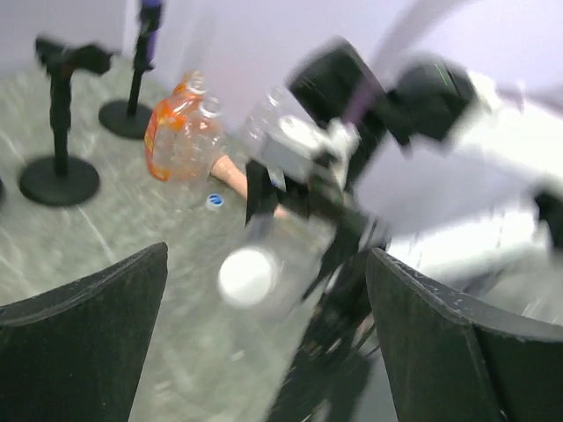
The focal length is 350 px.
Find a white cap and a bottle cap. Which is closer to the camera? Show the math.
White cap: at (249, 270), depth ≈ 23.7 cm
Bottle cap: at (214, 202), depth ≈ 64.0 cm
Depths: 23.7 < 64.0
Answer: white cap
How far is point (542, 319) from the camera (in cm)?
82.1
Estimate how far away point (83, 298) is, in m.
0.087
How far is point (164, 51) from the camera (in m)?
0.814
